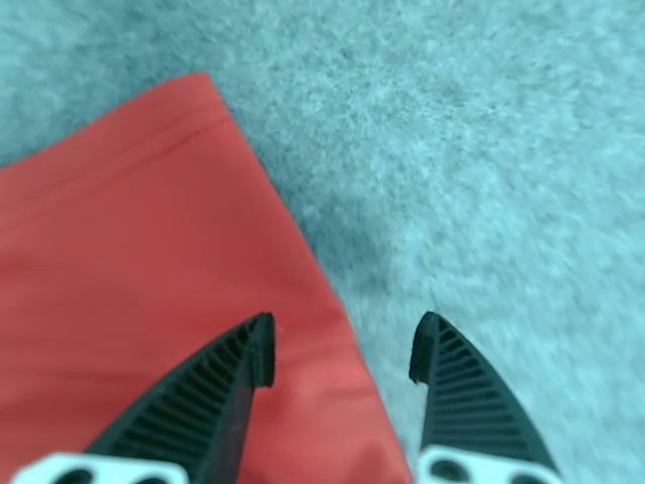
Input: Please report the distance between the lens and the spot at [246, 17].
Output: Around 153 mm.
Input: 120 mm — is the spot at [209, 103] closer than that to the camera?
Output: no
Input: camera to the spot at [267, 239] distance pls
Output: About 140 mm from the camera.
Input: depth of the spot at [73, 157]
Output: The camera is 147 mm from the spot at [73, 157].
Input: Depth to the spot at [337, 269], please.
Output: Somewhere near 148 mm.
Input: Where along the depth axis is the spot at [247, 276], counting from the camera?
Output: Maybe 140 mm.
